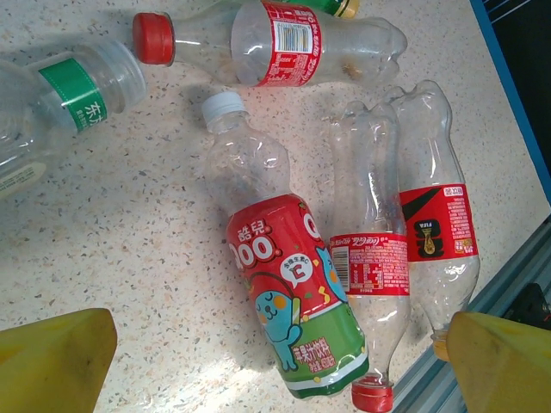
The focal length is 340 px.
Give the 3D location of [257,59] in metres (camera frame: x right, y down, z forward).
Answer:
(-0.012, -0.103, 0.236)

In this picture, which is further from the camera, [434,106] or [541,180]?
[541,180]

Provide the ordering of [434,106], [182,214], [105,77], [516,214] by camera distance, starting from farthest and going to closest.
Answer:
[516,214] > [434,106] > [182,214] > [105,77]

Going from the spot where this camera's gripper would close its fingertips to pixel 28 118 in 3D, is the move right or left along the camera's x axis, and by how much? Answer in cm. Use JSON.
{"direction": "left", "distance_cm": 11.6}

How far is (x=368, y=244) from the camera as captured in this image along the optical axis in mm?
248

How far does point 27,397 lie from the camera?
63mm

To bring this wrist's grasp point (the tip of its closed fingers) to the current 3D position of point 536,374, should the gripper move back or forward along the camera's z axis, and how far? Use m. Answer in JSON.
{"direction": "back", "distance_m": 0.030}

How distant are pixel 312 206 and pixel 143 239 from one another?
0.468 ft

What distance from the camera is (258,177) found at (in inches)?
8.69

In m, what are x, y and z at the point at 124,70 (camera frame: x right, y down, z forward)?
(-0.085, -0.077, 0.188)

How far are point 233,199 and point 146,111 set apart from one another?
0.090 metres

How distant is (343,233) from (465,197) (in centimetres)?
12.3

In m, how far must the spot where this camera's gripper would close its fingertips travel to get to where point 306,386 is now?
0.129

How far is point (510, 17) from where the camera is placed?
553 millimetres

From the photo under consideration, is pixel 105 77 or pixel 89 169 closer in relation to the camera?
pixel 105 77

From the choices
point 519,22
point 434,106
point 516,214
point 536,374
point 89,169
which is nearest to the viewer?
point 536,374

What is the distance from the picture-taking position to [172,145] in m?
0.241

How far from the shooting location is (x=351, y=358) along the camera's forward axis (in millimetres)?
199

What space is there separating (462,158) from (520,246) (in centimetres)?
16.3

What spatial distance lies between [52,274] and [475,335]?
0.209 meters

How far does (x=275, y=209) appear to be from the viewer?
0.209 meters

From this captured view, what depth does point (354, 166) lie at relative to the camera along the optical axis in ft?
0.905

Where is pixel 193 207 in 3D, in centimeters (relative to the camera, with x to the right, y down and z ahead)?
(-5.9, 0.1, 24.1)

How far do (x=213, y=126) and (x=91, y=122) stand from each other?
7.7 cm

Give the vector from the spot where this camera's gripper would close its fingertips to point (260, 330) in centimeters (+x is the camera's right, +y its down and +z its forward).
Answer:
(-1.2, 5.9, 15.7)

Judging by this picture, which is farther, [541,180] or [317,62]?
[541,180]

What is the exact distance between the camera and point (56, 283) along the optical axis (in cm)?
19.2
